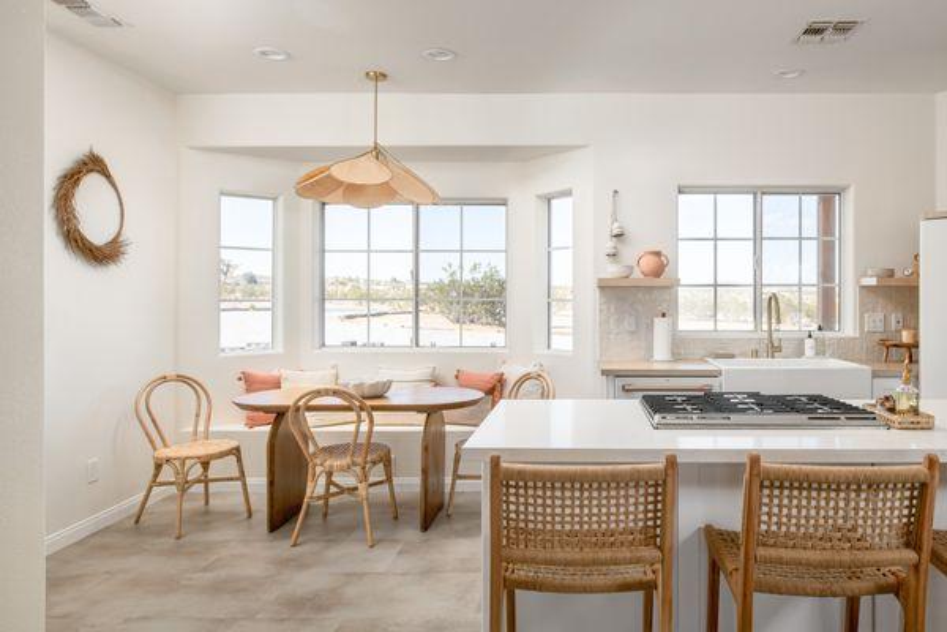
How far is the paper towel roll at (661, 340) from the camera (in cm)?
463.3
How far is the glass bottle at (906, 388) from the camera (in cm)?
215.2
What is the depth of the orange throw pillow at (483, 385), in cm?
498.8
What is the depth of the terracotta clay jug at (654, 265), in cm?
459.0
